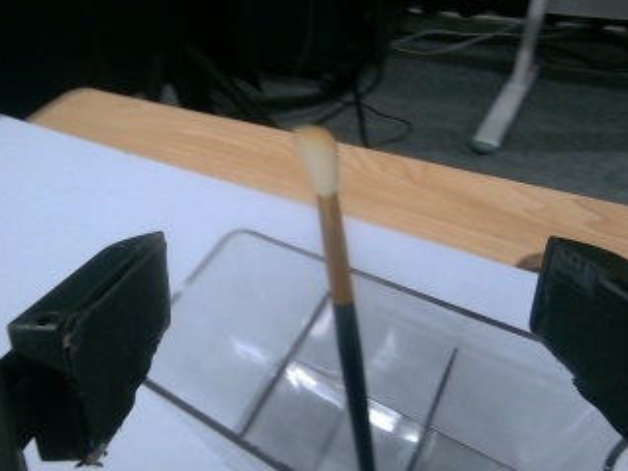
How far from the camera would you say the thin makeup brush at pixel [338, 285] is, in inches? 5 in.
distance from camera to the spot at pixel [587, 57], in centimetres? 155 cm.
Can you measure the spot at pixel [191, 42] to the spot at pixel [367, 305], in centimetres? 140 cm.
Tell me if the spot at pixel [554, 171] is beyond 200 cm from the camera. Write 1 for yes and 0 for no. 0
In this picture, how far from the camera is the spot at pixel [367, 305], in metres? 0.14 m.
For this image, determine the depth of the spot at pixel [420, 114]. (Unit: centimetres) 146 cm.
